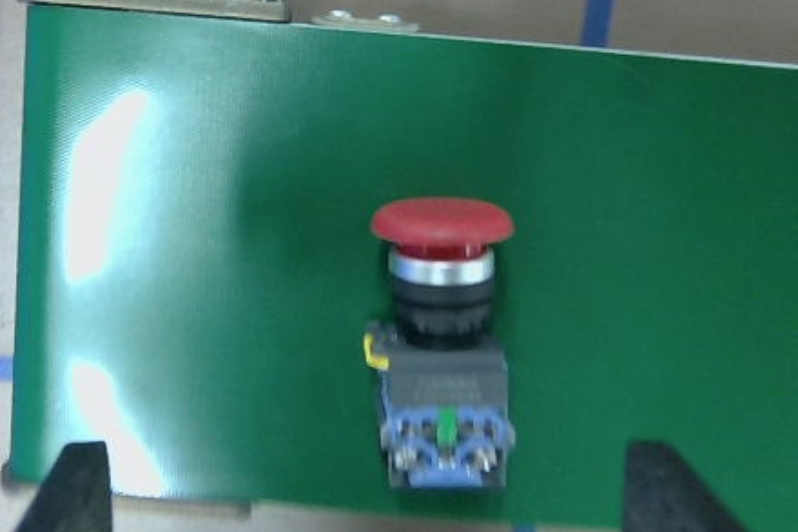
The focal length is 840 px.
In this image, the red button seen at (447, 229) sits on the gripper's right.
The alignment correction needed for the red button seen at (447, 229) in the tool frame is 2.6 cm right and 2.7 cm up.
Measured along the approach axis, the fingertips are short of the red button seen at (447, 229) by 8.5 cm.
